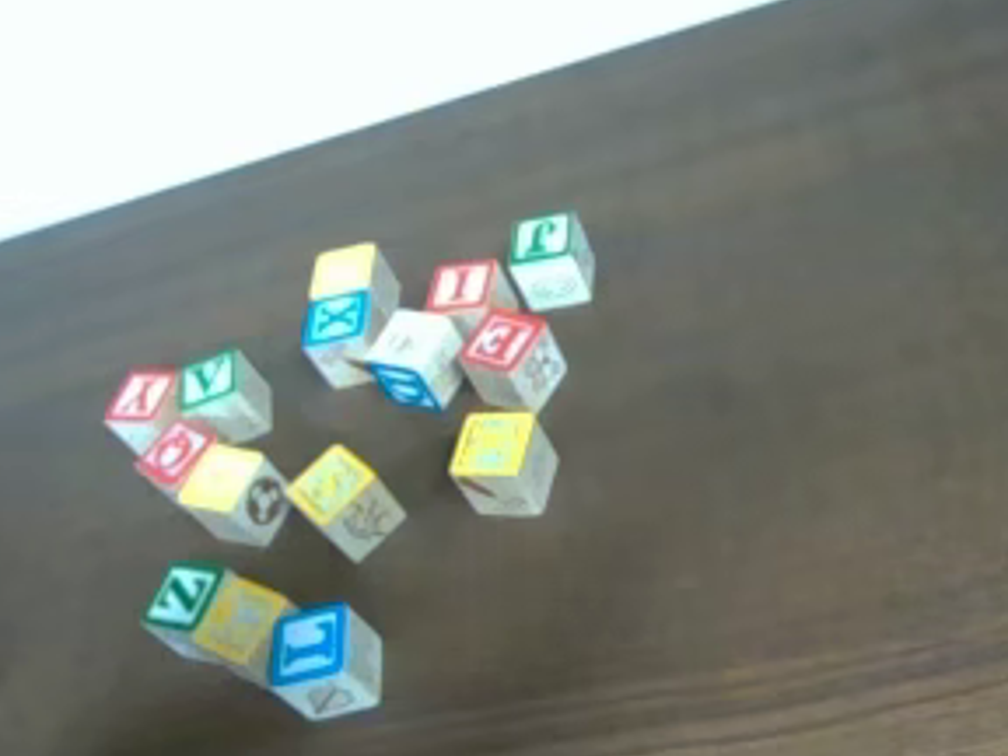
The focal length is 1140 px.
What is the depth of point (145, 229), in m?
0.662
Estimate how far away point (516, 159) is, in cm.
60.6
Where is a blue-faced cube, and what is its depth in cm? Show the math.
Location: (327, 663)
Edges: (325, 607), (325, 719)
Span in pixels = 719 - 607 = 112 px
True span ≈ 4.2 cm
Distance from the camera = focal length * true span / span in pixels = 1140 * 4.2 / 112 = 42.8 cm
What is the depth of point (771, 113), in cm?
57.3
